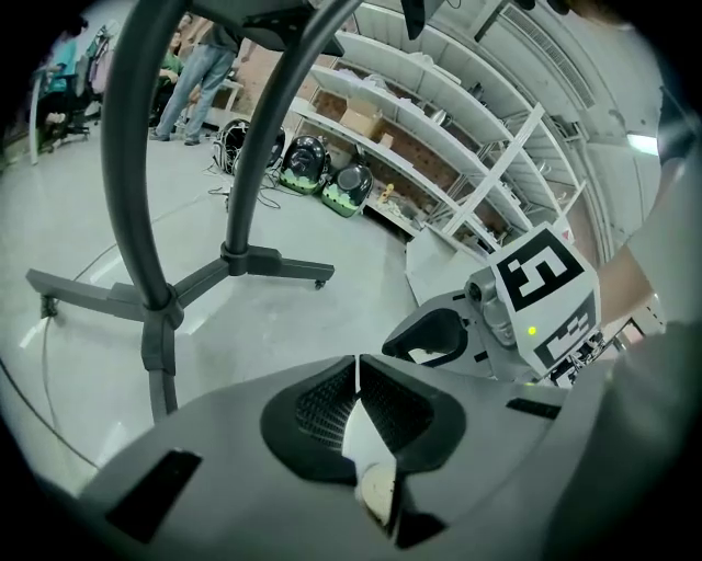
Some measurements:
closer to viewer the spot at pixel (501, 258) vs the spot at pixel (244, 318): The spot at pixel (501, 258).
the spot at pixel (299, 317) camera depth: 47 cm.
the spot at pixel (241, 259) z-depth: 33 cm.
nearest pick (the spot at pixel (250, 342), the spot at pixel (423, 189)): The spot at pixel (250, 342).
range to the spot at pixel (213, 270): 29 cm.
